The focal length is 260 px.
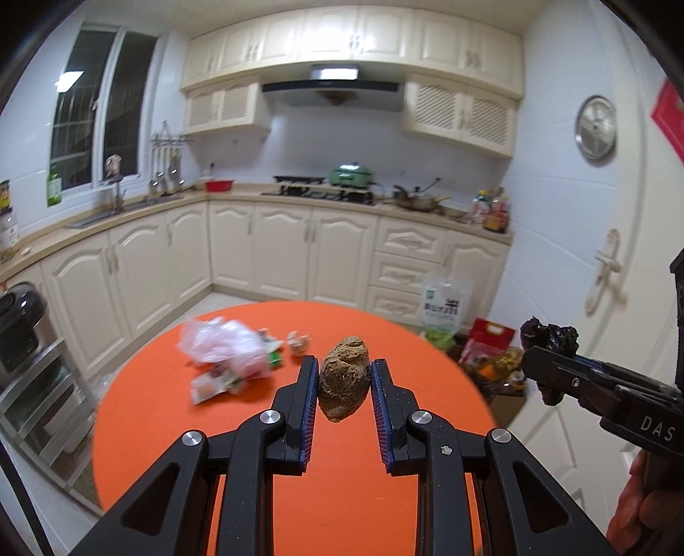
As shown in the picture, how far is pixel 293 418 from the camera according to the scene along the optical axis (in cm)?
8.4

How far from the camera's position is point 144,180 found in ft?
5.198

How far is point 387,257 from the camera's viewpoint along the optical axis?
162.6cm

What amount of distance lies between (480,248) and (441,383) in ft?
4.473

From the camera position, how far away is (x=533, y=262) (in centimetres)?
110.5

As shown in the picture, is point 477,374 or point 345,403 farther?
point 477,374

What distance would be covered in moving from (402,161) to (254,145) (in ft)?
4.263

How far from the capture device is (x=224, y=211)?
68.62 inches

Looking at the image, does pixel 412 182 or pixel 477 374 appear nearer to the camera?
pixel 477 374

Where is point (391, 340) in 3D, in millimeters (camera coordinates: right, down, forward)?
(74, 63, 446)

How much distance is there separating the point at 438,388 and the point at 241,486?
33.7 centimetres

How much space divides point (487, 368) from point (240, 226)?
172.9 centimetres

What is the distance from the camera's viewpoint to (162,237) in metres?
1.399

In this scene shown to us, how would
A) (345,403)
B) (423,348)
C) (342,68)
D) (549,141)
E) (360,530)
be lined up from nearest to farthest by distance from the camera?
(345,403), (360,530), (423,348), (549,141), (342,68)

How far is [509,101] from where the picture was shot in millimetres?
1210

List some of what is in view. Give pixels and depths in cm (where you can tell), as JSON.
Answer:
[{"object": "small scrap", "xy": [299, 341], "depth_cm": 40.4}, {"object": "black bag", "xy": [551, 336]}, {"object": "crumpled brown paper ball", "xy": [344, 378], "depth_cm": 11.1}, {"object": "round orange table", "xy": [384, 478]}, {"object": "white door", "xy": [641, 306]}, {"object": "clear plastic bag", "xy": [222, 342]}]

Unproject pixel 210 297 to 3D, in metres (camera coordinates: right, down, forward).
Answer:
(-1.053, -0.041, 1.942)

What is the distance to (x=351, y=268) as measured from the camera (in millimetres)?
1708
